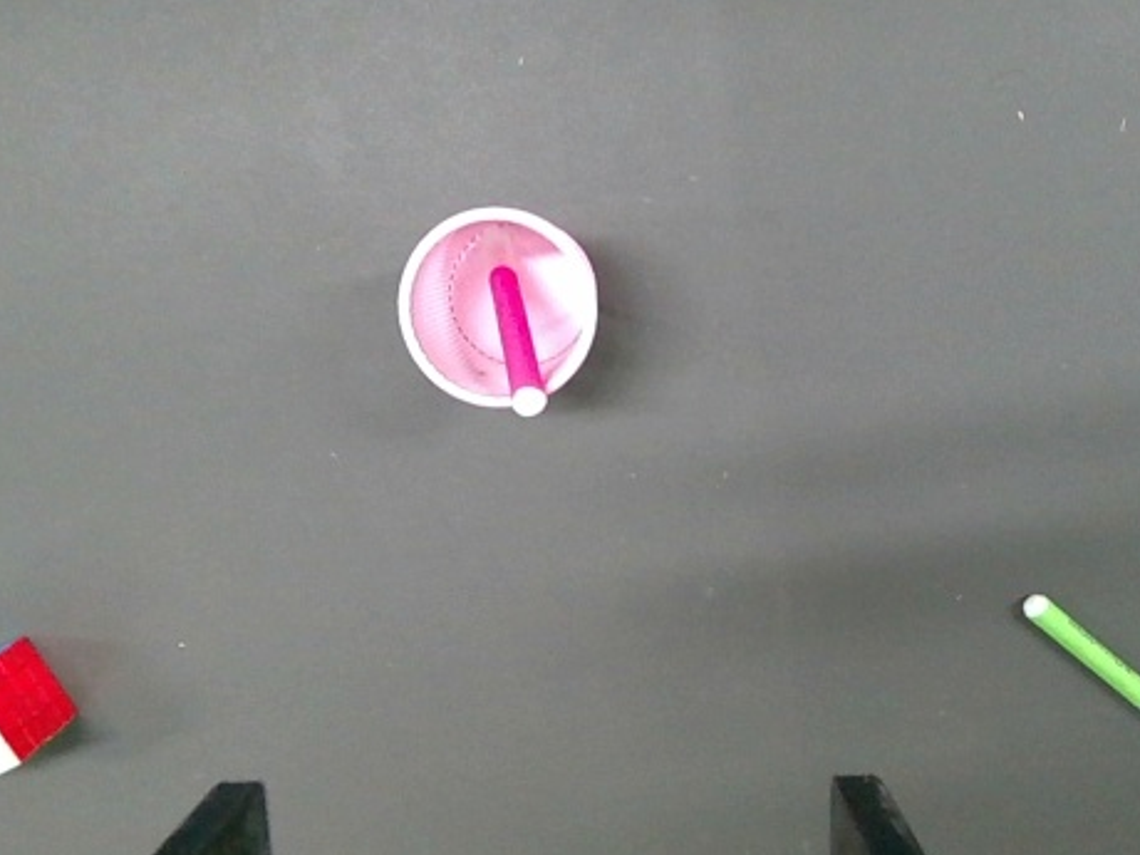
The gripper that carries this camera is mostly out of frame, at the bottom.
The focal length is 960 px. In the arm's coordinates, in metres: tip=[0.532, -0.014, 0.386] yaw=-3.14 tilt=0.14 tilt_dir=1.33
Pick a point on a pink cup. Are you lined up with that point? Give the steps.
Pink cup: pixel (454, 313)
Spot straight below the gripper: (619, 436)
Error right in the image: about -0.089 m
Error up in the image: about 0.071 m
Image right, in the arm's axes = (cos(yaw), sin(yaw)) = (cos(-3.14), sin(-3.14)) = (-1.000, -0.002)
Image up, in the arm's axes = (-sin(yaw), cos(yaw)) = (0.002, -1.000)
Move = error right * image right + error up * image up = -0.089 * (-1.000, -0.002) + 0.071 * (0.002, -1.000) = (0.089, -0.071) m
Target = tip + move = (0.532, -0.014) + (0.089, -0.071) = (0.621, -0.085) m
Length of the move = sqrt(0.089^2 + (-0.071)^2) = 0.114 m
Lined up (within 0.02 m)? 0.114 >= 0.02, so no
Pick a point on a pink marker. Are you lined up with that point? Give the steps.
Pink marker: pixel (526, 387)
Spot straight below the gripper: (619, 436)
Error right in the image: about -0.037 m
Error up in the image: about 0.043 m
Image right, in the arm's axes = (cos(yaw), sin(yaw)) = (cos(-3.14), sin(-3.14)) = (-1.000, -0.002)
Image up, in the arm's axes = (-sin(yaw), cos(yaw)) = (0.002, -1.000)
Move = error right * image right + error up * image up = -0.037 * (-1.000, -0.002) + 0.043 * (0.002, -1.000) = (0.037, -0.043) m
Target = tip + move = (0.532, -0.014) + (0.037, -0.043) = (0.569, -0.057) m
Length of the move = sqrt(0.037^2 + (-0.043)^2) = 0.057 m
Lined up (within 0.02 m)? 0.057 >= 0.02, so no
